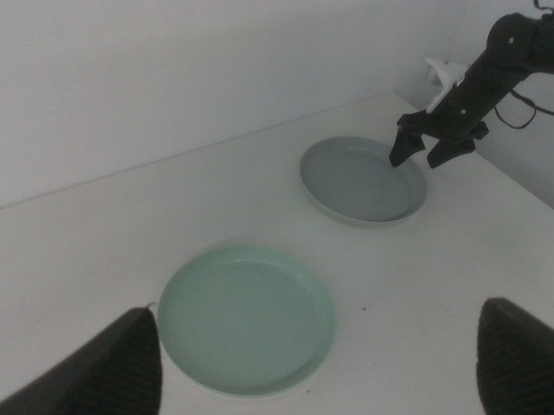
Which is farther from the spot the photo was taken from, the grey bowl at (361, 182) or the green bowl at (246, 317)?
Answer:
the grey bowl
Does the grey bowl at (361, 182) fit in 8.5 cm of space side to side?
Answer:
no
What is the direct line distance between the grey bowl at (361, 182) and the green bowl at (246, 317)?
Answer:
27.3 cm
